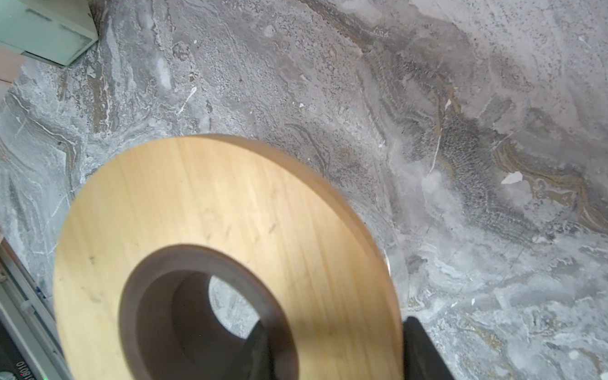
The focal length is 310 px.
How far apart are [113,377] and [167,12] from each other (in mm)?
298

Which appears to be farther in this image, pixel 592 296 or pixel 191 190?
pixel 592 296

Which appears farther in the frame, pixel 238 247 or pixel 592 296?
pixel 592 296

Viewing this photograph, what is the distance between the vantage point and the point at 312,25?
0.797 feet

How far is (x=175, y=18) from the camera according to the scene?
0.976 ft

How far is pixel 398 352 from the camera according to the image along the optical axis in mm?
78

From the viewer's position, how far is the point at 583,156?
0.562ft

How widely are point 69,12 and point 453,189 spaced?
1.235 ft

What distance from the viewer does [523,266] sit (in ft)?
0.60

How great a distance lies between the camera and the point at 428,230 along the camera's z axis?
0.676 ft

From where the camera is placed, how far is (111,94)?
32.4 centimetres

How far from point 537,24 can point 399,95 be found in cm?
10.0

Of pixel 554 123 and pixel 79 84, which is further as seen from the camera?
pixel 79 84

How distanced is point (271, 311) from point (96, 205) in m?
0.06

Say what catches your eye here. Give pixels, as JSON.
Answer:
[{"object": "wooden ring", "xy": [202, 196]}]

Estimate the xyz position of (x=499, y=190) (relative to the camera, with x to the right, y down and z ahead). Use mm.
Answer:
(129, 1, 189)

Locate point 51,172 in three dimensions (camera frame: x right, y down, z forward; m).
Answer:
(-0.262, -0.019, 0.351)

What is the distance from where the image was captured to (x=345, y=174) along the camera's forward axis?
0.23 m
